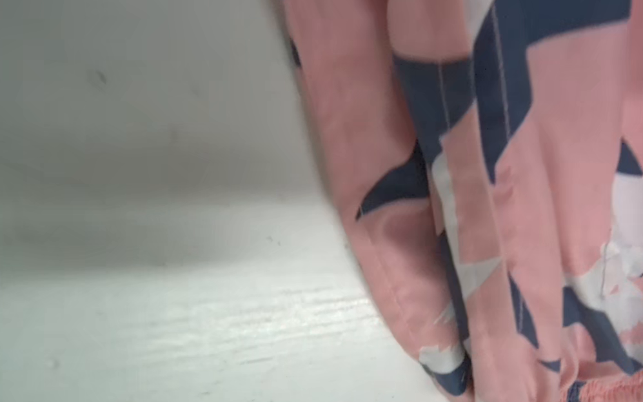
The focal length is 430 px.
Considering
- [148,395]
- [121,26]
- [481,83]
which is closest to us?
[481,83]

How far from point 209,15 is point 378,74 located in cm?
4.7

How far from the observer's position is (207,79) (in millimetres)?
134

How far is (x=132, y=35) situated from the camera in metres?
0.13

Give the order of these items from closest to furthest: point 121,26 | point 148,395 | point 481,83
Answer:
point 481,83, point 121,26, point 148,395

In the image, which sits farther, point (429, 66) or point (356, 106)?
point (356, 106)

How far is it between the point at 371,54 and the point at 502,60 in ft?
0.13

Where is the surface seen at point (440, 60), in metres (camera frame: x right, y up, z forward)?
(0.029, 0.031, 0.103)

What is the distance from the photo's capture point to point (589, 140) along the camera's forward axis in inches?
4.65

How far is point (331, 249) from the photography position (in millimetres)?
153

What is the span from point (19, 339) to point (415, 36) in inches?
5.19

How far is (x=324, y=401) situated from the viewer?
0.17 m

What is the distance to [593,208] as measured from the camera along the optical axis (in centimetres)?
12.7

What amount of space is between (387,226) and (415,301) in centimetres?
3.0

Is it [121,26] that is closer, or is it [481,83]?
[481,83]

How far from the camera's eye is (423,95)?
10.8cm

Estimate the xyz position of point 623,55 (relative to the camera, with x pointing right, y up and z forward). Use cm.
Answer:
(8.6, 3.9, 11.4)

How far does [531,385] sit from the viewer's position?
133 mm

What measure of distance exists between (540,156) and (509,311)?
1.72 inches

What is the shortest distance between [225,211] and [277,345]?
0.05 metres

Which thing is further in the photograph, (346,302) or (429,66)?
(346,302)

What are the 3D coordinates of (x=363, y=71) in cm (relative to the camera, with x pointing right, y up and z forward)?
(1.3, 3.4, 12.9)

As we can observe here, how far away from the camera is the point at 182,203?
13.9 centimetres
